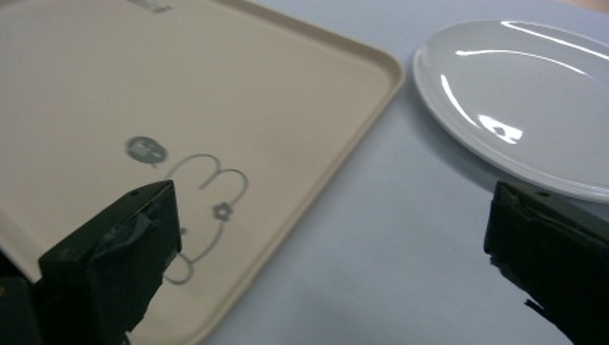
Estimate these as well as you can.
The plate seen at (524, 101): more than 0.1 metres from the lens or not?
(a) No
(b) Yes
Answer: (b) Yes
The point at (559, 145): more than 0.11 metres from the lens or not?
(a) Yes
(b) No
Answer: (a) Yes
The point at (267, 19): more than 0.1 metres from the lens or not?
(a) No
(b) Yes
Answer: (b) Yes
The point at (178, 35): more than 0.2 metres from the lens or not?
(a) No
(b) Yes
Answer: (b) Yes
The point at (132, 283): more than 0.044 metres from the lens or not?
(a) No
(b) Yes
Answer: (b) Yes
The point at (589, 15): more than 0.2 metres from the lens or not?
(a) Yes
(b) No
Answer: (a) Yes
